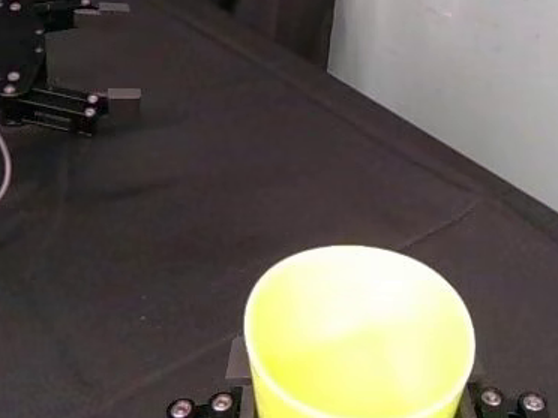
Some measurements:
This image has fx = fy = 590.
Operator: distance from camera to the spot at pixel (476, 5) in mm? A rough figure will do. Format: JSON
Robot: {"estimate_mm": 746}
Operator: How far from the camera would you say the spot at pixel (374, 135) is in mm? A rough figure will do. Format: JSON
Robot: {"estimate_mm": 520}
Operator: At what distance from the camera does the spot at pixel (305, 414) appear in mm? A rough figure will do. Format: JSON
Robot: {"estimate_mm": 132}
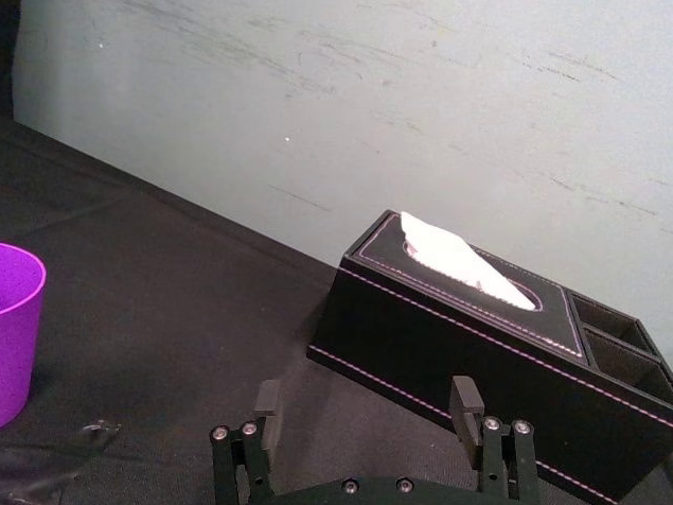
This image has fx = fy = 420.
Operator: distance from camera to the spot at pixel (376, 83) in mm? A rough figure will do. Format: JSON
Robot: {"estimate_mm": 624}
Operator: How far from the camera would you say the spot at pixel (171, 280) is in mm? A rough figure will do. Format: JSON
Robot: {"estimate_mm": 355}
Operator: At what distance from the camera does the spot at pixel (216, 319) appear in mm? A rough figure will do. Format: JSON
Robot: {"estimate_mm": 330}
